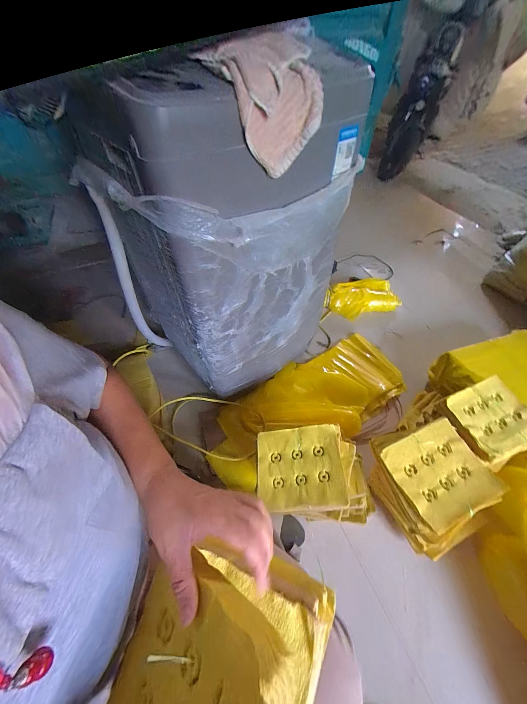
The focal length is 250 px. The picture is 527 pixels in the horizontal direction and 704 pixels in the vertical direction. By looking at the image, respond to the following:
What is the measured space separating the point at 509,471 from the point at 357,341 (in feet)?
2.017

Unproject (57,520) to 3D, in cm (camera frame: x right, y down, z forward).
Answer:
(-15.5, 12.6, 19.0)

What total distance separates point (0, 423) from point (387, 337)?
47.04 inches

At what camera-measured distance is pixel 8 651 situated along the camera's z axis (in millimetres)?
155

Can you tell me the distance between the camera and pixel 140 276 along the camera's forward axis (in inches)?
27.54

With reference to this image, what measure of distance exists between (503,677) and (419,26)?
3036 millimetres

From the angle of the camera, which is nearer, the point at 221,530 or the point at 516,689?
the point at 221,530

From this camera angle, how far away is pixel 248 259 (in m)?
0.484

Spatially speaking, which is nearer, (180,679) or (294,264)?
(180,679)

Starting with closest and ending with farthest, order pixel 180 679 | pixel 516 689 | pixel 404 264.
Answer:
pixel 180 679 < pixel 516 689 < pixel 404 264

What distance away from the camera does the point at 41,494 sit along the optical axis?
7.01 inches

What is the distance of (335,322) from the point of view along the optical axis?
1.149m

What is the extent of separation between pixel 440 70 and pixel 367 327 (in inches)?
84.33

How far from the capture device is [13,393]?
182mm

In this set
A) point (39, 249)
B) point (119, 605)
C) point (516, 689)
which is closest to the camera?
point (119, 605)

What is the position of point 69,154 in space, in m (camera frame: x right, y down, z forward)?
(-0.378, -0.385, 0.493)

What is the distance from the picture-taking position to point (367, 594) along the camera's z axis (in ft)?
2.063

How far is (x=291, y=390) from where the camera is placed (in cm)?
89.9

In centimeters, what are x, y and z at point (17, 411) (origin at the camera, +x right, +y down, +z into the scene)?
(-17.7, 4.3, 18.2)

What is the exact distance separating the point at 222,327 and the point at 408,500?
0.548 m

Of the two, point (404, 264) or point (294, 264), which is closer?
point (294, 264)

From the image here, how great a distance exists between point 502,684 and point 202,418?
0.939 metres

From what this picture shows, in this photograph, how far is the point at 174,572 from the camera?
236 millimetres
